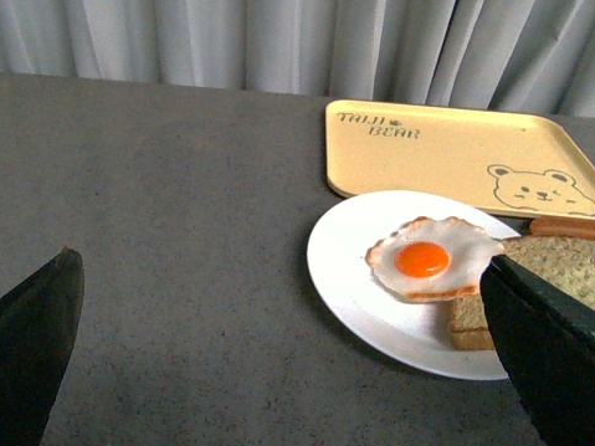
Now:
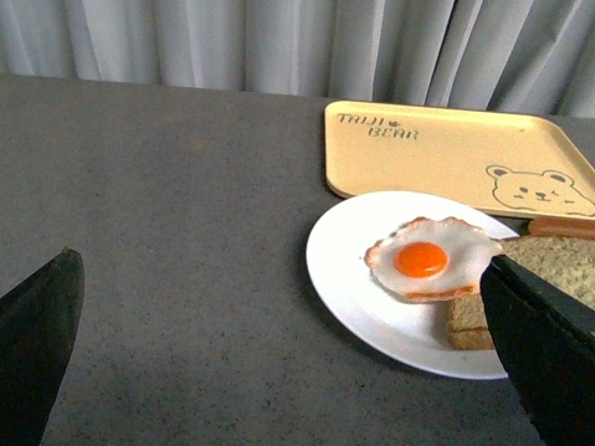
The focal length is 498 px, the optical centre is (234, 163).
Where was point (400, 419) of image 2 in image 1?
[401, 420]
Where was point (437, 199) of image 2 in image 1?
[439, 198]
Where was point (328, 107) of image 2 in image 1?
[329, 106]
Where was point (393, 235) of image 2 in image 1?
[394, 234]
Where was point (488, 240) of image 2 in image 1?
[490, 240]
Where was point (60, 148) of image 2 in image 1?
[60, 147]
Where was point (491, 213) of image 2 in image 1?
[492, 212]
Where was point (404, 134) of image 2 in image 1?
[405, 133]
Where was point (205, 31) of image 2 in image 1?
[206, 30]
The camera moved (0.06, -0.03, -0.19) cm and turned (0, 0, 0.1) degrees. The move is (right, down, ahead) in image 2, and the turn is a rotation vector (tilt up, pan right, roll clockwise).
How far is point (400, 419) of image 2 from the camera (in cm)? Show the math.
In image 1: (401, 420)
Lens distortion: small
Corrected for the turn = (401, 420) rotated by (0, 0, -0.1) degrees = (401, 420)
Disparity in x = 401 - 400 = 1 px, too small to triangulate
Depth ~ 32.1 cm
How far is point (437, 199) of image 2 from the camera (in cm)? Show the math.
In image 1: (439, 198)
Lens distortion: small
Corrected for the turn = (439, 198) rotated by (0, 0, -0.1) degrees = (439, 198)
Disparity in x = 439 - 437 = 2 px, too small to triangulate
Depth ~ 47.9 cm
